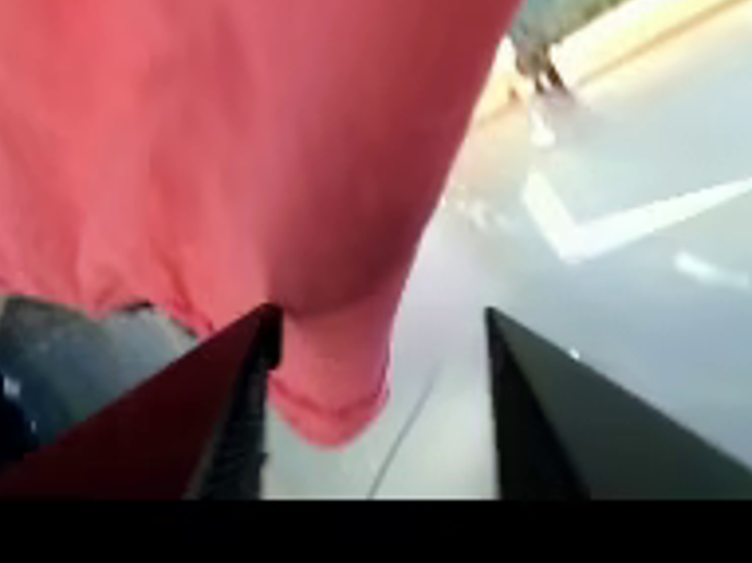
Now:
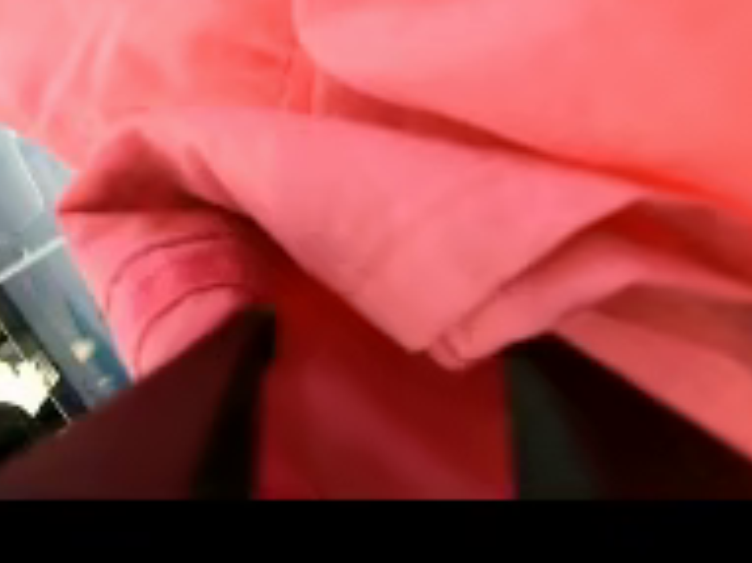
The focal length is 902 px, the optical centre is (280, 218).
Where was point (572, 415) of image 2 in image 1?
on the gripper
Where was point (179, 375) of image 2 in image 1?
on the gripper
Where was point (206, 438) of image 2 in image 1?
on the gripper
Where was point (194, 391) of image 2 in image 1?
on the gripper
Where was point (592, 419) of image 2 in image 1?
on the gripper
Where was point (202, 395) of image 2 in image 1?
on the gripper
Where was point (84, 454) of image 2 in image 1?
on the gripper
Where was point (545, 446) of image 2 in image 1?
on the gripper
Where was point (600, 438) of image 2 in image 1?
on the gripper
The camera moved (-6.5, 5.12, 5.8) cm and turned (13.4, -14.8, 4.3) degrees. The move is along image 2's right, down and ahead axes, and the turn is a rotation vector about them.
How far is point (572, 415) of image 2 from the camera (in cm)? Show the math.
Same point in image 1: it moves with the camera, so can't triangulate
Depth ≈ 12.3 cm
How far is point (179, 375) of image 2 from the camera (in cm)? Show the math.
Same point in image 1: it moves with the camera, so can't triangulate
Depth ≈ 13.2 cm
